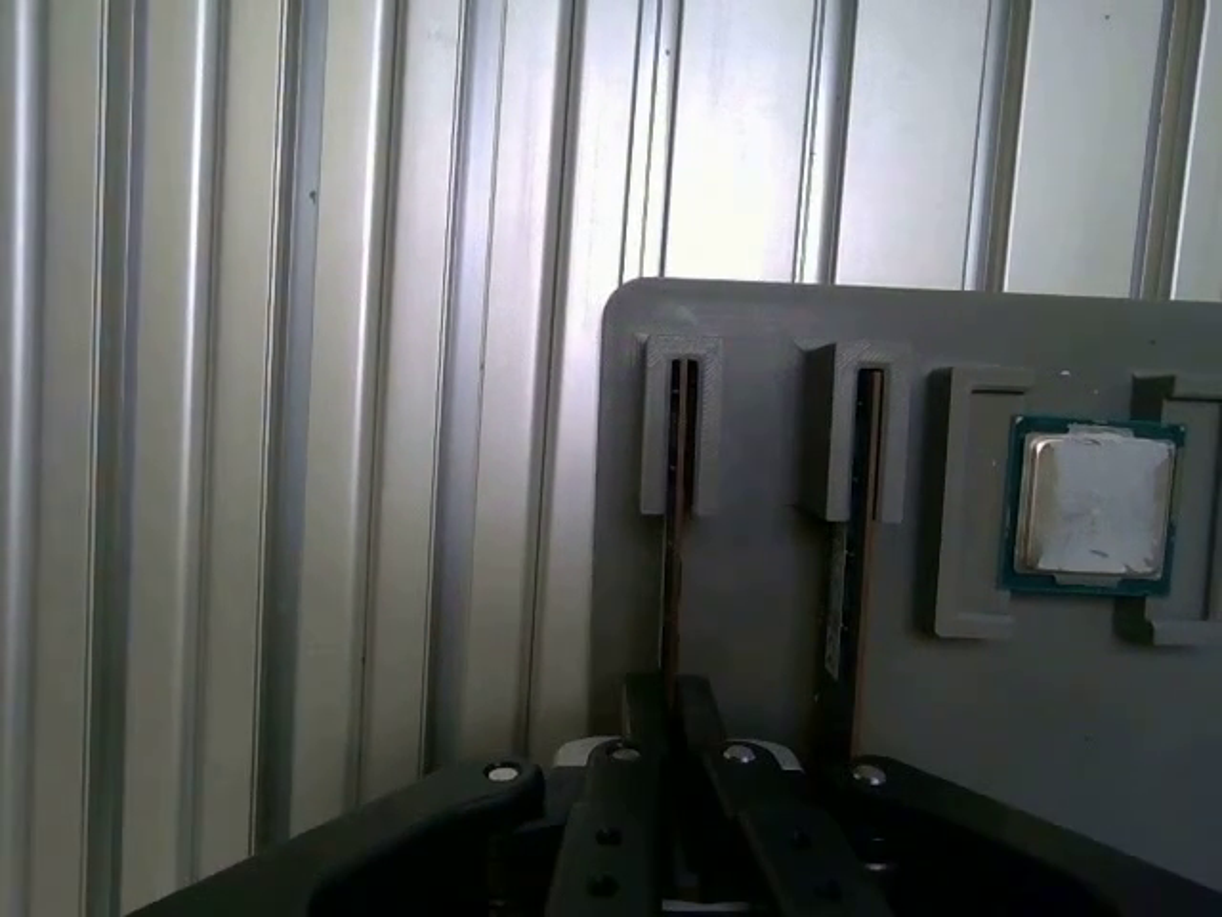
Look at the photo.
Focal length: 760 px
Query: Estimate the camera's range to the square processor at pixel (1093, 486). [centimetres]
Result: From where the picture was taken, the square processor at pixel (1093, 486) is about 15.5 centimeters away.
Query: Determine whether the square processor at pixel (1093, 486) is wider than 6 centimeters. Write 1 for yes and 0 for no.
Result: 0
